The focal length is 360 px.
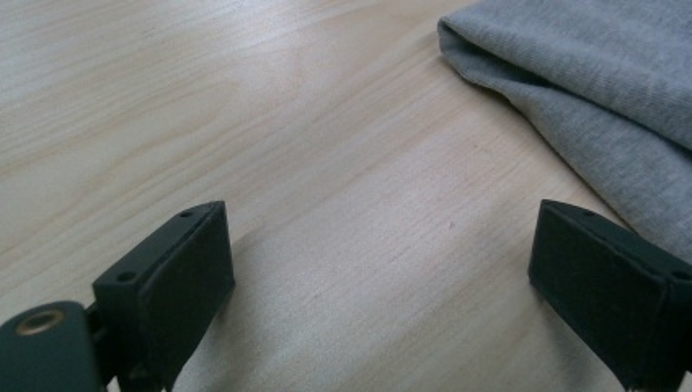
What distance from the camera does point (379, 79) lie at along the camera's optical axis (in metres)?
0.14

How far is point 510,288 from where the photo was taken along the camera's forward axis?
10.1 centimetres

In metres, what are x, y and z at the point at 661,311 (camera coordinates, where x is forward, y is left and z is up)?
(0.056, -0.050, -0.018)

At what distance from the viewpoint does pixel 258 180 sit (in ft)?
0.38

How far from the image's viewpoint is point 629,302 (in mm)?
61

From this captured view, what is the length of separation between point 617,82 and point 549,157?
29 mm

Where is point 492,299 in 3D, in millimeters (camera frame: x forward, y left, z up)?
(99, -41, -29)

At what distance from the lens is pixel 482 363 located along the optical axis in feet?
0.30

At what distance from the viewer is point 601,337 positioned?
2.68 inches

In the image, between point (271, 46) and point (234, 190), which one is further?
point (271, 46)

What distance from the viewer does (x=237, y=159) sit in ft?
0.40

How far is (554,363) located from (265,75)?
0.440 ft

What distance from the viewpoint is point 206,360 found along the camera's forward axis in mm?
92

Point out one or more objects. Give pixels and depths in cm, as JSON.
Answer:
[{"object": "grey cloth", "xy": [588, 80], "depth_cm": 10.7}]

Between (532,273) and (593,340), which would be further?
(532,273)

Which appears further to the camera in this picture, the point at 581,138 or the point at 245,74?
the point at 245,74

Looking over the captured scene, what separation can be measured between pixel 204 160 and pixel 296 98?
0.133 feet

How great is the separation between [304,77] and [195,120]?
0.145ft
